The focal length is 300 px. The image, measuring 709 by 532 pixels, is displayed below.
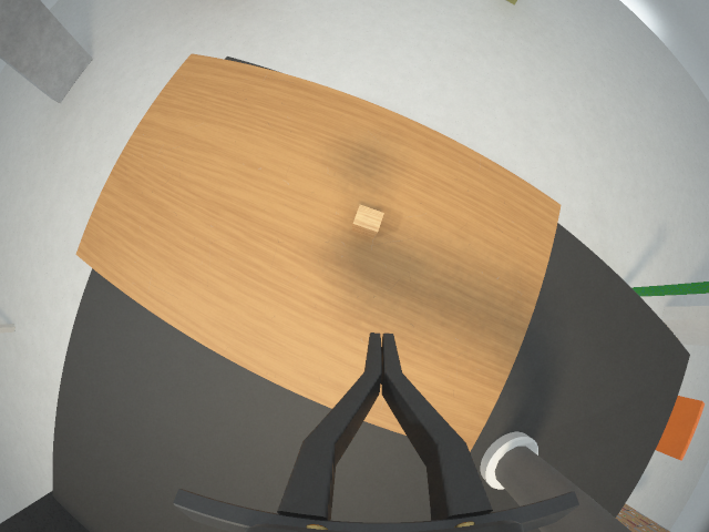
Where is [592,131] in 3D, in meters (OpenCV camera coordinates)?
(1.310, -0.742, 1.167)

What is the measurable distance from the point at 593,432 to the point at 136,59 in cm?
229.9

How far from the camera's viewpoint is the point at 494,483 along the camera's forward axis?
12.16 inches

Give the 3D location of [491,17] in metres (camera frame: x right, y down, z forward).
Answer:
(0.814, -1.479, 1.214)

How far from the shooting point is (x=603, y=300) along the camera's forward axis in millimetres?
366

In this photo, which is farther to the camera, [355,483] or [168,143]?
[168,143]

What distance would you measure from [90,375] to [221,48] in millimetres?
1484

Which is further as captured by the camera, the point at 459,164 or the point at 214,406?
the point at 459,164

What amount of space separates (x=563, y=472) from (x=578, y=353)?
219mm

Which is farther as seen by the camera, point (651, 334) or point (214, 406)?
point (651, 334)

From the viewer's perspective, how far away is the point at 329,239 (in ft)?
1.150

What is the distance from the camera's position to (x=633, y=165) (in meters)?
1.172

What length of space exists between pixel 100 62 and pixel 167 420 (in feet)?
6.966

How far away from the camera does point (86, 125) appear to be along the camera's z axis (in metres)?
1.023

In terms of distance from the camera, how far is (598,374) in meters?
0.354

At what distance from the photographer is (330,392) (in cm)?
33.3

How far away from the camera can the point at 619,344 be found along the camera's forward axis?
36.1 centimetres
